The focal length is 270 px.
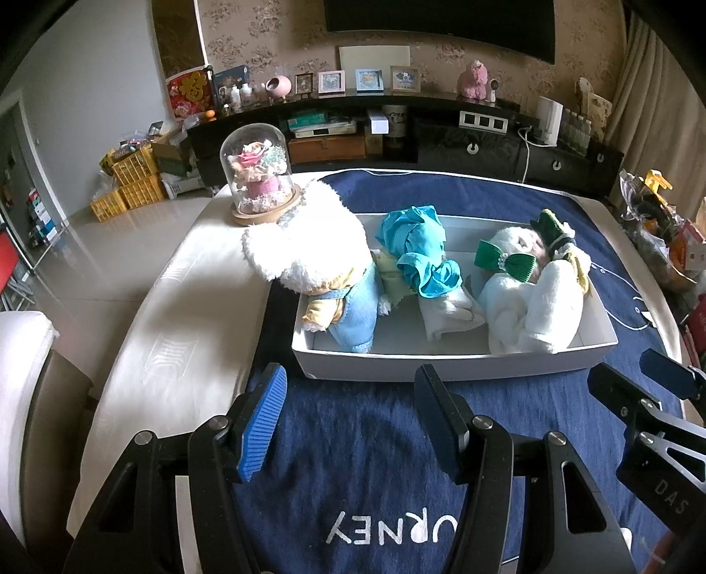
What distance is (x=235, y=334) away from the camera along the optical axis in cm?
25.9

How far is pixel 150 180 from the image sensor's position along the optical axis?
1.320m

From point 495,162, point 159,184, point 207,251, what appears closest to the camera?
point 207,251

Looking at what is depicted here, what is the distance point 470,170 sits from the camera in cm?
107.2

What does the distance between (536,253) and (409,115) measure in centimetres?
118.2

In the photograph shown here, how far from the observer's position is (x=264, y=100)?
1.019m

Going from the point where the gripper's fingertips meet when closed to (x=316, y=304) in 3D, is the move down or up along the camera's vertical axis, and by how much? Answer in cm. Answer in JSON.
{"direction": "up", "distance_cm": 3.3}

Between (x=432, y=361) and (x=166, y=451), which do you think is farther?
(x=432, y=361)

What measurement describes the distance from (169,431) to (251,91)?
1.472 metres

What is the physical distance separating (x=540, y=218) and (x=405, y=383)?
23.9cm

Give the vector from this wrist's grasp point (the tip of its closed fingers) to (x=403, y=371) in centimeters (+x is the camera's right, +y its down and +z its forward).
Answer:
(4.1, 1.7, 6.4)

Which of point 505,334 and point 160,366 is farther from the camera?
point 160,366

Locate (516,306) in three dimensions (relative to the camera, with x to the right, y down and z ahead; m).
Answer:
(0.133, 0.004, 0.186)

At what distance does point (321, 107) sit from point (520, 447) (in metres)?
1.269

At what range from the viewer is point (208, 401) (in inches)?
8.39

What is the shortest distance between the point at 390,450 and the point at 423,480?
0.036m

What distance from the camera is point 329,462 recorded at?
177 millimetres

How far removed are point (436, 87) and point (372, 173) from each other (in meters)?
1.225

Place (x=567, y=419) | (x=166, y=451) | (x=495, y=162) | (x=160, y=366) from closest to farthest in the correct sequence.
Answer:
(x=166, y=451), (x=567, y=419), (x=160, y=366), (x=495, y=162)

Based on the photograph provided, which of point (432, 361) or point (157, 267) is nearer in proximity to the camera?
point (432, 361)

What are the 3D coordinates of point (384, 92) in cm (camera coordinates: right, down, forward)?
(15.7, -92.7, 94.1)

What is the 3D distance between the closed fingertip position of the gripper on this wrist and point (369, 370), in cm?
7.1

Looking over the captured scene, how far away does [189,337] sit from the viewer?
260 millimetres

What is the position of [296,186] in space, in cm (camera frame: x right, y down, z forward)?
(-8.7, -19.1, 41.9)

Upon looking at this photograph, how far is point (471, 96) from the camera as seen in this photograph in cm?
93.2

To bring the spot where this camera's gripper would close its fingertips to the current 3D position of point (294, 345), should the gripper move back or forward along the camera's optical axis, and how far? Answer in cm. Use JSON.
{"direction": "forward", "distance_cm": 5.5}

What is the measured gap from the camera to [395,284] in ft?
0.746
